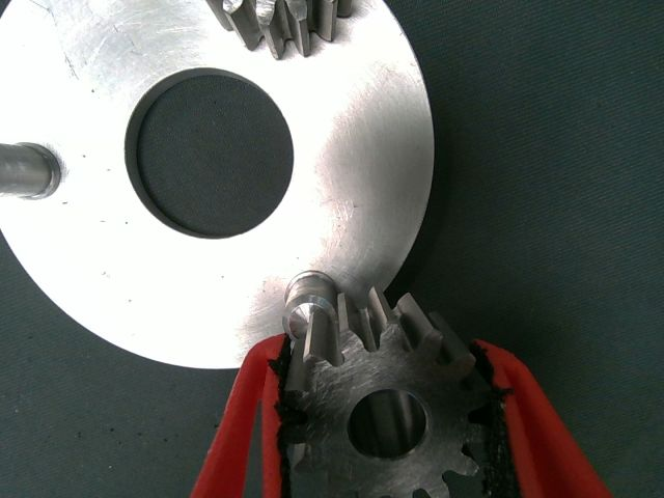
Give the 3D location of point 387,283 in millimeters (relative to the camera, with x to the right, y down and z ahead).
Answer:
(15, 10, 128)

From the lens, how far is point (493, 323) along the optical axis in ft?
0.458

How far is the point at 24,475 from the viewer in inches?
5.46

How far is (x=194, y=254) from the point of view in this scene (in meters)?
0.124

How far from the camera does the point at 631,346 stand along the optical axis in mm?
143

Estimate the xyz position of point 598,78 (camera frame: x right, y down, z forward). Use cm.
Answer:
(8.4, -5.7, 12.9)

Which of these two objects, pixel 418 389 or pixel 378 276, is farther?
pixel 378 276

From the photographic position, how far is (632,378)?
14.5 cm

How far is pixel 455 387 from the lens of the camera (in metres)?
0.077

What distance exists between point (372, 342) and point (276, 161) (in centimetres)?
7.1

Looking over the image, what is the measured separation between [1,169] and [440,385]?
11.5cm

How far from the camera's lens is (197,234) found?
12.6 centimetres

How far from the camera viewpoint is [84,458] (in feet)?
0.454

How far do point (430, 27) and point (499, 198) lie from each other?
2.29 inches

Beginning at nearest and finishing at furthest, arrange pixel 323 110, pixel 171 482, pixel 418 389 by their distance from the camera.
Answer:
1. pixel 418 389
2. pixel 323 110
3. pixel 171 482

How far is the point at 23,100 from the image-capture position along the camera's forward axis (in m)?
0.114

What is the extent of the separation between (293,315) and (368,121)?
6.2 centimetres

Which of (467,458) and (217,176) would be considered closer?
(467,458)

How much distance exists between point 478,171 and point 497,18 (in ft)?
0.156

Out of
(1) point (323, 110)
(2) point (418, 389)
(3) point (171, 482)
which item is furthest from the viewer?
(3) point (171, 482)

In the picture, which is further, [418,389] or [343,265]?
[343,265]

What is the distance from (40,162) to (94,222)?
0.021 meters

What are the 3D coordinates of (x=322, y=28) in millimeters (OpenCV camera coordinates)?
(-4, -60, 107)
